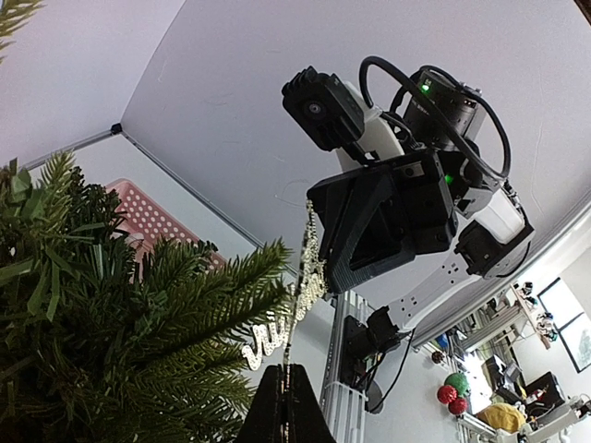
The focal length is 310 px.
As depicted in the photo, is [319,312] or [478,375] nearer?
[319,312]

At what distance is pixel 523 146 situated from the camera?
55.5 centimetres

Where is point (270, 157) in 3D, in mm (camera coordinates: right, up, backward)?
(-39, 131, -695)

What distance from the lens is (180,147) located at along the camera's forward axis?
0.726 m

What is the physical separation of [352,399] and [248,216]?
1.602 ft

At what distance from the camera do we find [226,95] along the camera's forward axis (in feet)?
2.128

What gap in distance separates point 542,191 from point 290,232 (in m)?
0.645

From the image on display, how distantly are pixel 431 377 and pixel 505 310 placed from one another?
125.88 inches

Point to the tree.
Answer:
(112, 342)

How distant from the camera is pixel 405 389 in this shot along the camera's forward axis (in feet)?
2.268

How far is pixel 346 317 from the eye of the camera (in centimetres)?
74.3

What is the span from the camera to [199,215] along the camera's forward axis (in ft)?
2.279

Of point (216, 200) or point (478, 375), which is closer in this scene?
point (216, 200)

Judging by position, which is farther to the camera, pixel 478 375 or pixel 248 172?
pixel 478 375

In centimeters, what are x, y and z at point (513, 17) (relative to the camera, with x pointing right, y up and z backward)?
(46.7, 41.0, -43.8)

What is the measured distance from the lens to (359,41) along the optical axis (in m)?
0.545

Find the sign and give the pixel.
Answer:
(269, 337)

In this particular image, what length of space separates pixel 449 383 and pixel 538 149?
0.692m

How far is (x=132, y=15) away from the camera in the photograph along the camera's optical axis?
17.96 inches
